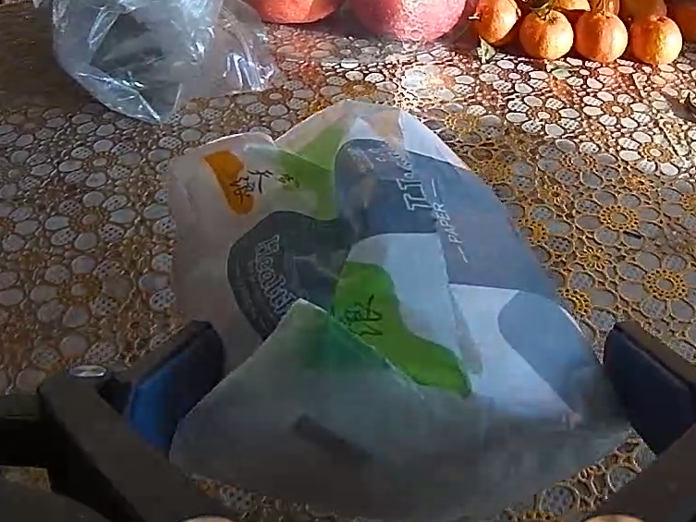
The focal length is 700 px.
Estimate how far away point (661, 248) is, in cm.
30.1
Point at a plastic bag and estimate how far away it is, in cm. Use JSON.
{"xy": [411, 373], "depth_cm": 11.2}
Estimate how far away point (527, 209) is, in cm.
32.1
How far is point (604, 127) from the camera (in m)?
0.38
